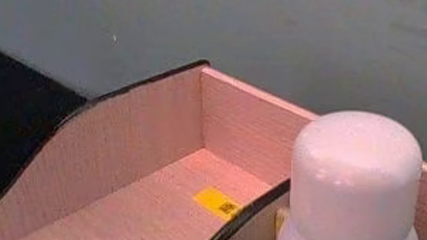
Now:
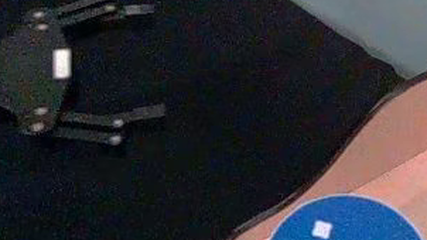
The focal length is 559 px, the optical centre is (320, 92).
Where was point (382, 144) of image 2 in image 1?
[76, 170]
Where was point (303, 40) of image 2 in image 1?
[52, 111]
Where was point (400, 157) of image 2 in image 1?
[106, 187]
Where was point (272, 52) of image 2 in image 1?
[13, 125]
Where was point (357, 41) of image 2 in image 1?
hidden
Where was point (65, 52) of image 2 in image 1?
out of view
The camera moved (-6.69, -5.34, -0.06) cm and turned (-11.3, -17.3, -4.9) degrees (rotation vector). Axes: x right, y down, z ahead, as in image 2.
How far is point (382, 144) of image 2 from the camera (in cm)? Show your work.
In image 1: (76, 170)
Lens distortion: small
Corrected for the turn = (76, 170) rotated by (11.3, 17.3, 4.9) degrees = (259, 44)
Shift in x = 259 - 382 = -123 px
Pixels from centre = 259 - 320 = -61 px
Depth = (focal length * move right - pixels from centre * move ahead) / shift = (559 * (-6.69) - (-61) * (-0.06)) / (-123) = (-3739.71 - 3.66) / (-123) = -3743.37 / (-123) = 30.4 cm
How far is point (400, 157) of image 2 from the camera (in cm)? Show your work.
In image 1: (106, 187)
Lens distortion: small
Corrected for the turn = (106, 187) rotated by (11.3, 17.3, 4.9) degrees = (284, 62)
Shift in x = 284 - 400 = -116 px
Pixels from centre = 284 - 320 = -36 px
Depth = (focal length * move right - pixels from centre * move ahead) / shift = (559 * (-6.69) - (-36) * (-0.06)) / (-116) = (-3739.71 - 2.16) / (-116) = -3741.87 / (-116) = 32.3 cm
